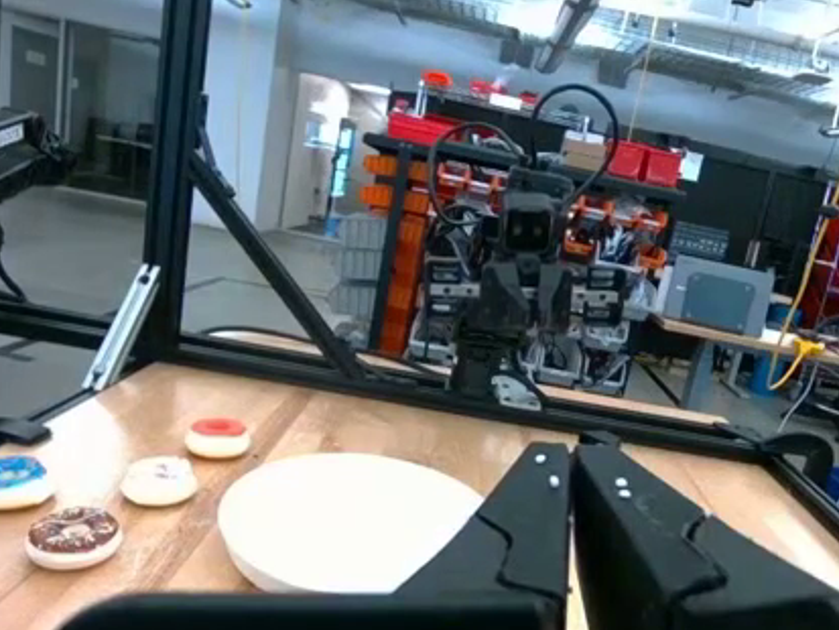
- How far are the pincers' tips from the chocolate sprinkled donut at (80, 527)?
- Distance is 40.3 cm.
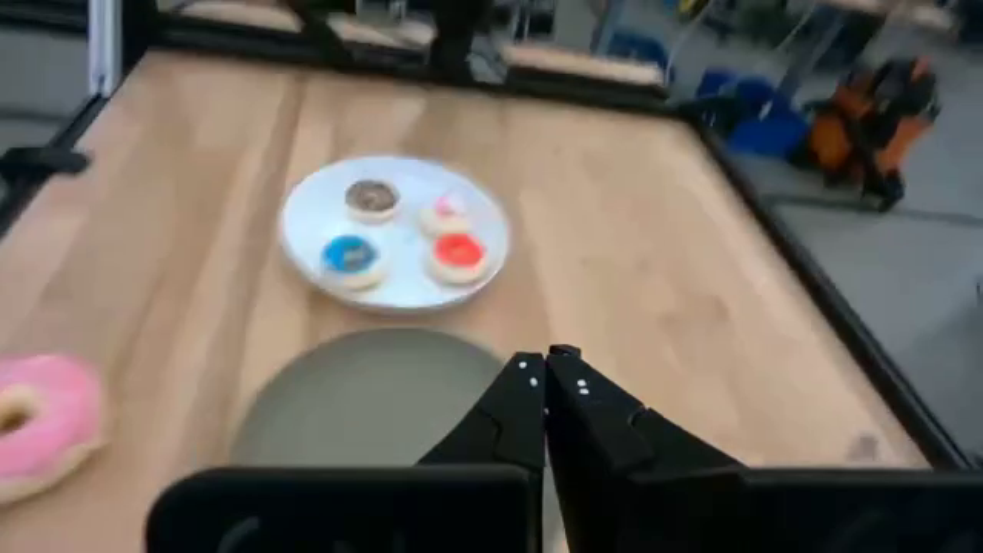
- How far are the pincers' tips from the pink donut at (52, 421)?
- Distance is 29.5 cm.
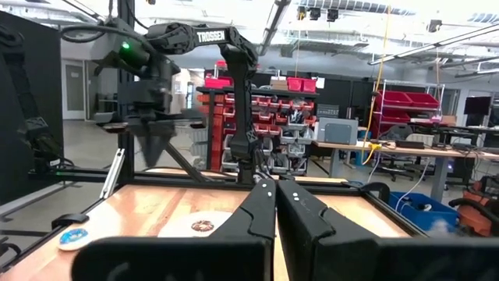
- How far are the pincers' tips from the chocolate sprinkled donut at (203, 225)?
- Distance is 42.5 cm.
